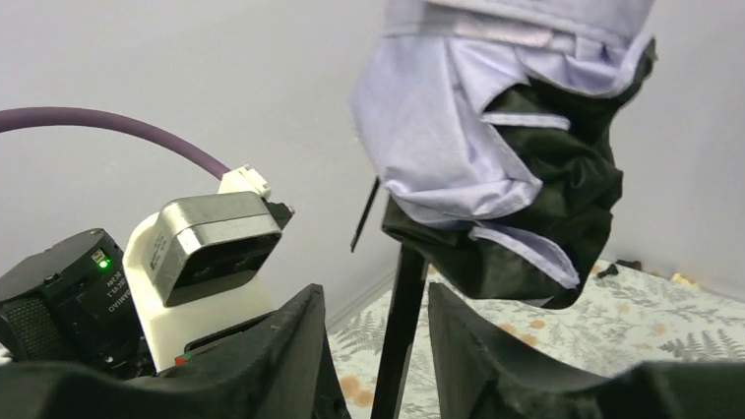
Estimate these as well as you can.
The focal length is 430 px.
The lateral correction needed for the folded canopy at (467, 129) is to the right.
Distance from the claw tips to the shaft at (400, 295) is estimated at 2.4 cm.
